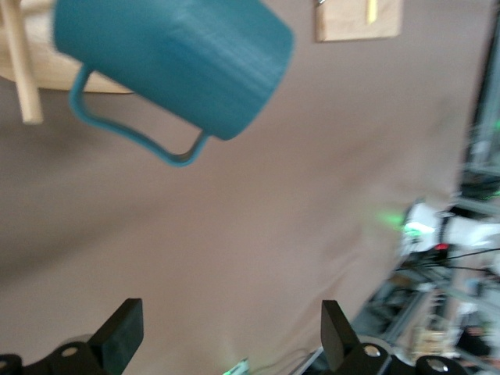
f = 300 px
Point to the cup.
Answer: (172, 66)
